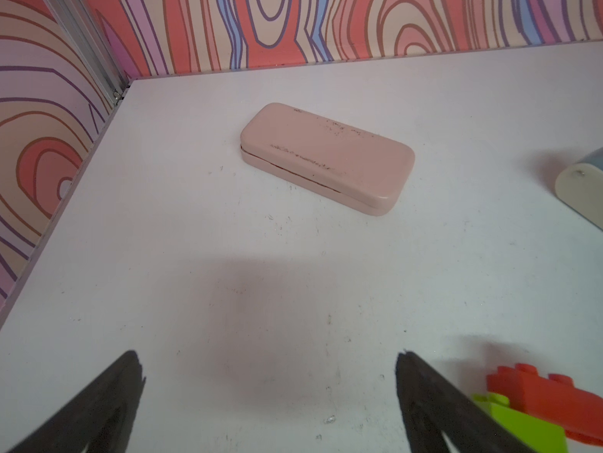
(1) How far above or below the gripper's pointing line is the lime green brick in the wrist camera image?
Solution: 5.9cm down
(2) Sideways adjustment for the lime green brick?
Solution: 13.7cm to the right
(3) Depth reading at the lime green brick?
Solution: 12.8cm
